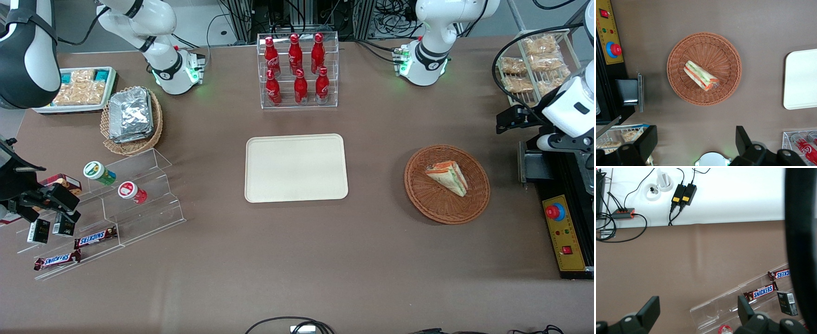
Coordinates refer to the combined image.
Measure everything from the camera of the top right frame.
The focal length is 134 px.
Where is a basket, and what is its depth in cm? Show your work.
Location: (723, 55)
Opposite edges: (667, 75), (741, 62)
Size in the image = √((741 − 667)² + (75 − 62)²) = 75 px
Physical size ≈ 29.5 cm
Distance from the camera = focal length × physical size ÷ size in the image = 134 × 29.5 ÷ 75 = 52.7 cm
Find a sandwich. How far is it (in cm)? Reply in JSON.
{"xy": [700, 75], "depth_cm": 48.8}
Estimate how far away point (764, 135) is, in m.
0.68
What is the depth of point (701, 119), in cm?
65.7
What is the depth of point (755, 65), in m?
0.57
